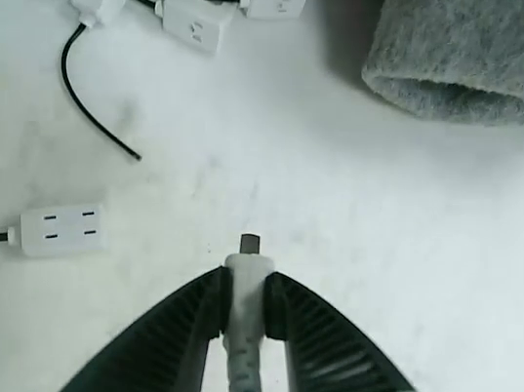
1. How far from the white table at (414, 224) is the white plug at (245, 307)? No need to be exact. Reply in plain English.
approx 243mm
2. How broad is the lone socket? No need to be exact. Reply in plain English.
About 30mm, judging by the image.
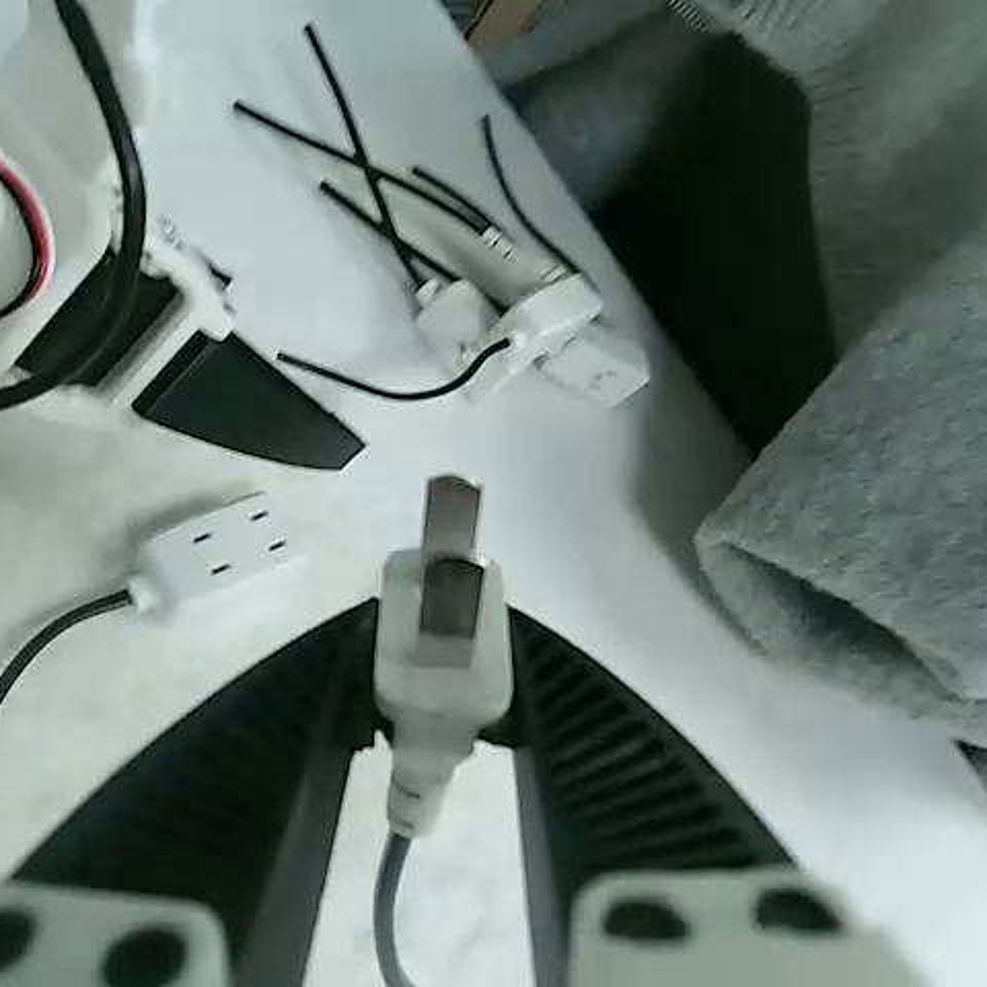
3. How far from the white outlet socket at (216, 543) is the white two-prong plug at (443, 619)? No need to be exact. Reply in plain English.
approx 203mm
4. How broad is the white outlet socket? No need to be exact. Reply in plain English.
About 25mm, judging by the image.
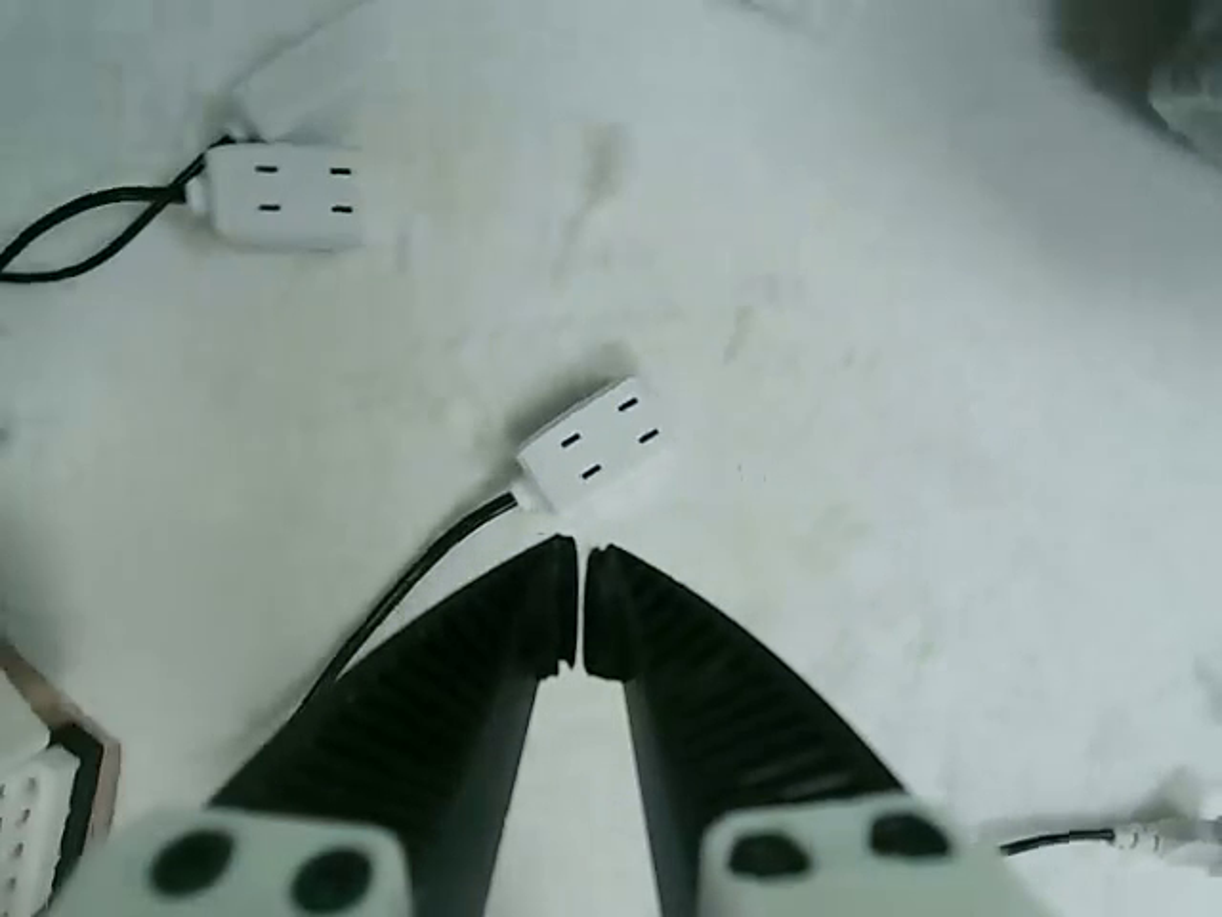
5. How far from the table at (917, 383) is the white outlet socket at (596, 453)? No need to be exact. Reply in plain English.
approx 112mm
